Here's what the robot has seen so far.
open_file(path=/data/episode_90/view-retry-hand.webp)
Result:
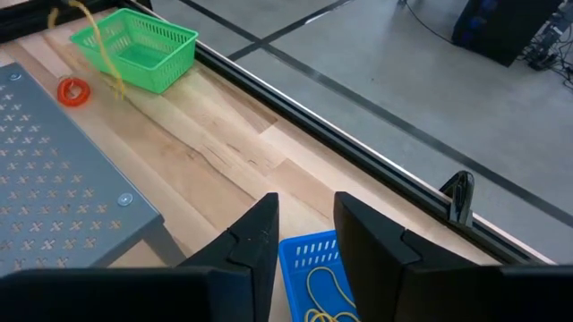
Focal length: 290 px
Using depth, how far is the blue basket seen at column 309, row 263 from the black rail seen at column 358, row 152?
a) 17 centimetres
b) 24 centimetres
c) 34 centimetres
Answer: a
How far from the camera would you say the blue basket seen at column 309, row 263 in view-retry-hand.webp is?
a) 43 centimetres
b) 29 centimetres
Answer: b
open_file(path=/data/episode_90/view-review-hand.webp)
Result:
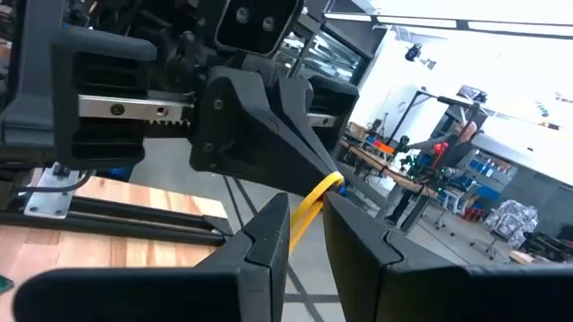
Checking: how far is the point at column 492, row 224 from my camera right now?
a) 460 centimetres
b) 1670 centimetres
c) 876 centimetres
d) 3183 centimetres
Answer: a
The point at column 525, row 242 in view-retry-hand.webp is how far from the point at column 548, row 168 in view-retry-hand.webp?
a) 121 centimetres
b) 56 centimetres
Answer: b
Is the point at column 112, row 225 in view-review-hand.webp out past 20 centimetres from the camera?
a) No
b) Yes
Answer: b
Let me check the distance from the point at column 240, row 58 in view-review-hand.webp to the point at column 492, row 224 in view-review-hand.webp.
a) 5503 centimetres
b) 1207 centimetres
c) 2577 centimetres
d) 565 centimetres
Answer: d
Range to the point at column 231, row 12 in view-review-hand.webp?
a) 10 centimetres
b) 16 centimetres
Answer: b
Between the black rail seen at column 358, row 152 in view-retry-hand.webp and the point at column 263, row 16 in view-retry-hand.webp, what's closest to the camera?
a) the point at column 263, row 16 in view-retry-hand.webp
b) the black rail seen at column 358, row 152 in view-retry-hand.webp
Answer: b
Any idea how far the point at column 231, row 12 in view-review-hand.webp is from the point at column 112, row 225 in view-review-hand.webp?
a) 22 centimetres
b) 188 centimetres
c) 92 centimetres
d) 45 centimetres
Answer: d
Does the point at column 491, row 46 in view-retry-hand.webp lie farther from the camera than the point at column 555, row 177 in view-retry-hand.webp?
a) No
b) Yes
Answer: b
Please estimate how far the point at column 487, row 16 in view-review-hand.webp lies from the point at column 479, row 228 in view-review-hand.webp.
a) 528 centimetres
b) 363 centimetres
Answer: b
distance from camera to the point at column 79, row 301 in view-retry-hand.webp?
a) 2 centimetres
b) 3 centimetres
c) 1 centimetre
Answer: b
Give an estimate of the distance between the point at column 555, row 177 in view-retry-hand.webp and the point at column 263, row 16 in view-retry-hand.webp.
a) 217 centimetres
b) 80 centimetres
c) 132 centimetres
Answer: a
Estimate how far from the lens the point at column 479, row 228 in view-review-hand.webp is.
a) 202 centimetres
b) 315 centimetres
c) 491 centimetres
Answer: c
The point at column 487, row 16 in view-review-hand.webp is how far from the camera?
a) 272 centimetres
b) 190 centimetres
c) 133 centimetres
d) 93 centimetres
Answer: a
